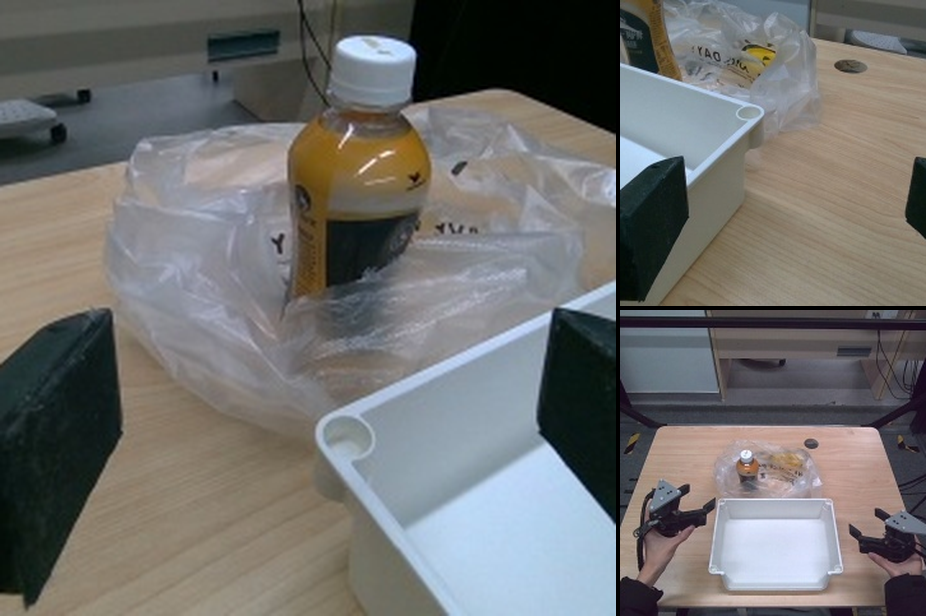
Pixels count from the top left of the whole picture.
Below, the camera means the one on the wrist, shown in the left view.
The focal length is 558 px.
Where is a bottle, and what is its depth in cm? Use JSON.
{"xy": [363, 193], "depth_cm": 20.9}
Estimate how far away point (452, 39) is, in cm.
140.0
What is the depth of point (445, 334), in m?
0.203
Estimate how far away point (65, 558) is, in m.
0.220
